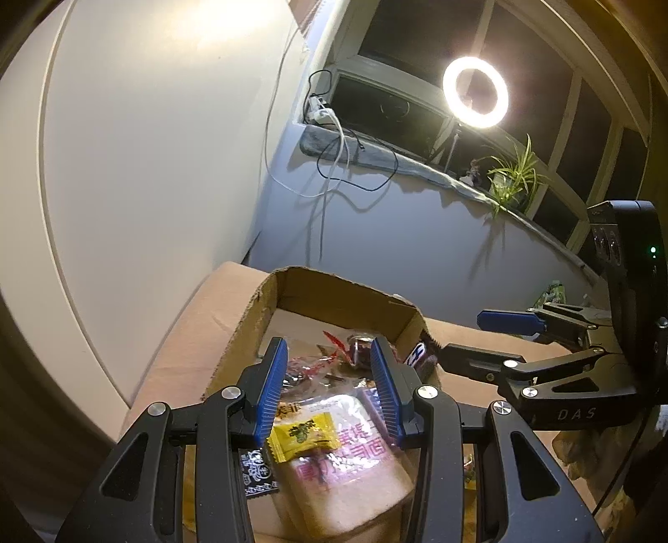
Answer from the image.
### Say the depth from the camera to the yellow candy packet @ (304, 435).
Approx. 6 inches.

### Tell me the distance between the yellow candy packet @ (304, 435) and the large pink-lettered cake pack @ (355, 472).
Approx. 2 inches.

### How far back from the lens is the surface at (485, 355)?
Approx. 5 inches.

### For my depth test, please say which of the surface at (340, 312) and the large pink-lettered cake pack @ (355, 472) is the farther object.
The surface at (340, 312).

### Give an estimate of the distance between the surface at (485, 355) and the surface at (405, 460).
Approx. 4 inches.

